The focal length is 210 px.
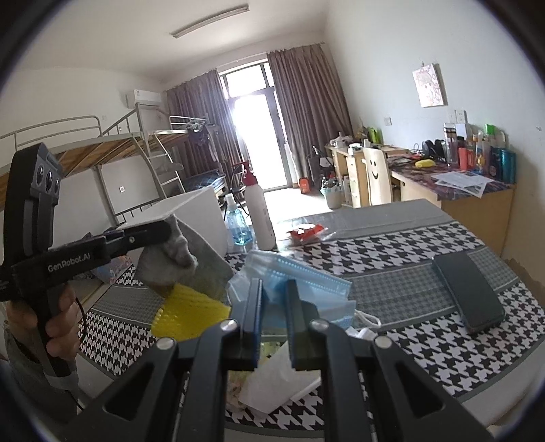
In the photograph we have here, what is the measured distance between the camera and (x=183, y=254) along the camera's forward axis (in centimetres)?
15.3

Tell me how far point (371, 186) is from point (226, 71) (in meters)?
3.761

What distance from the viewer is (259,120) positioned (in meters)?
3.605

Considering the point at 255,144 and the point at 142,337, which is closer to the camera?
the point at 142,337

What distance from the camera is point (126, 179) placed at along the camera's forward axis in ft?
8.252

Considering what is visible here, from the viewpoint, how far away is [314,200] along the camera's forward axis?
303.3 centimetres

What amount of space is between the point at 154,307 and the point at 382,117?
8.493 ft

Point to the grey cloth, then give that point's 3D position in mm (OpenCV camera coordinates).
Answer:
(177, 255), at (-75, 19, 152)

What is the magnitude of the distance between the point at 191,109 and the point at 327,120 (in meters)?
2.645

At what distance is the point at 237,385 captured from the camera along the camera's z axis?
169 mm

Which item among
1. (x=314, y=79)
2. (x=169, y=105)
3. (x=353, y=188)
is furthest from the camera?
(x=169, y=105)

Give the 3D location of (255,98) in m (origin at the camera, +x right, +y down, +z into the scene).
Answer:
(-0.320, -2.573, 3.418)

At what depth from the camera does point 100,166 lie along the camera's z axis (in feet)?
6.449

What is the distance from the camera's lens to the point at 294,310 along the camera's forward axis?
3.36 inches

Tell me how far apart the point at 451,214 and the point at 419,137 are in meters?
1.218

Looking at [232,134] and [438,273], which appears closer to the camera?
[438,273]

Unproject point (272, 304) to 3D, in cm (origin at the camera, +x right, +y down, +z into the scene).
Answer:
(0.0, 4.0, 11.0)

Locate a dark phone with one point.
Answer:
(470,292)

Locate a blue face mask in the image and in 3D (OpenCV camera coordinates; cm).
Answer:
(307, 275), at (2.1, 2.7, 12.7)

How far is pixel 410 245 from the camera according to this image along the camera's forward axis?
347mm
